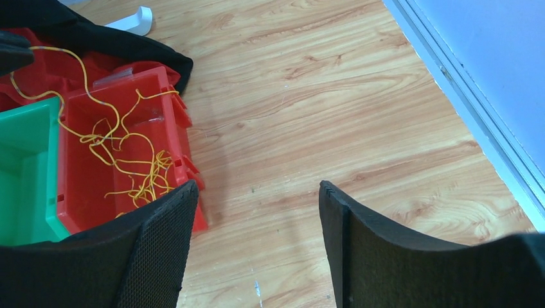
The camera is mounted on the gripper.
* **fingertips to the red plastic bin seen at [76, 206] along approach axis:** 4.7 centimetres
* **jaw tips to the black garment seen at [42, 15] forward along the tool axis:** 12.2 centimetres
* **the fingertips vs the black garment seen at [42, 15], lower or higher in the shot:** lower
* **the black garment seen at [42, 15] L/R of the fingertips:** left
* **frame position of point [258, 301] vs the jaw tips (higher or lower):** lower
